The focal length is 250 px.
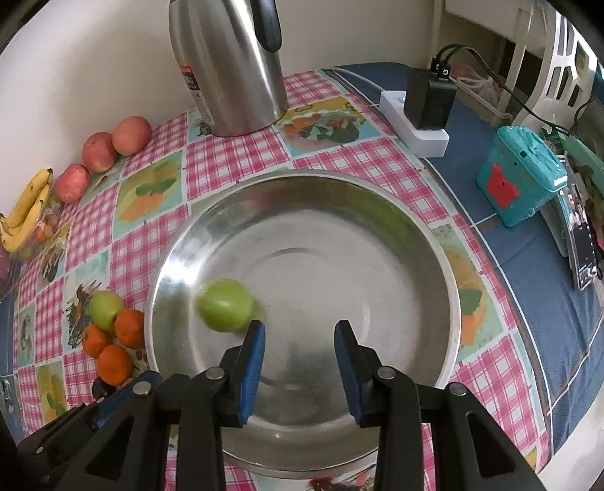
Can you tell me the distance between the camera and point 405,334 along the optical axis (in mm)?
162

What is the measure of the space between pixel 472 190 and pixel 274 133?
9.81 inches

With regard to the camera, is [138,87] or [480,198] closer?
[480,198]

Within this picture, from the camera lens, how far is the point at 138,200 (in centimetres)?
26.9

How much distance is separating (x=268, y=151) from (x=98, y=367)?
295 mm

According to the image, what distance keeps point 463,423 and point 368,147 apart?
0.272 meters

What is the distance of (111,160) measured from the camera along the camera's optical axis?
1.073 feet

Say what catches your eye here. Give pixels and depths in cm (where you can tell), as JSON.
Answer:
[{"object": "wide steel basin", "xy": [417, 246], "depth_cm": 17.1}, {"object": "steel thermos jug", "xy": [230, 62], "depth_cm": 21.2}, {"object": "green fruit", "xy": [224, 305], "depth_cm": 16.0}, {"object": "teal box", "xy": [520, 178]}]

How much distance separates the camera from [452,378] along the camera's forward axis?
5.59 inches

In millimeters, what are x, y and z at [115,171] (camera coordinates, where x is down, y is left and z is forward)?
(-138, 323, 322)

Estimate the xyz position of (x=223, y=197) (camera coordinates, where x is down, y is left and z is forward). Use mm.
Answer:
(-43, 69, 206)

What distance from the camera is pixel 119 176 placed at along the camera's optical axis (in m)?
0.310

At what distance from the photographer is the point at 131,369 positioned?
16.1cm

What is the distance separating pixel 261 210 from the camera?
0.721 feet

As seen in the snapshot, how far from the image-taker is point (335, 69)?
0.366 metres

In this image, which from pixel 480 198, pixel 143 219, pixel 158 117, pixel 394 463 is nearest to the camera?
pixel 394 463

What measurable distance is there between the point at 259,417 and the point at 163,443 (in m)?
0.117

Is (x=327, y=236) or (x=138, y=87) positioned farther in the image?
(x=138, y=87)
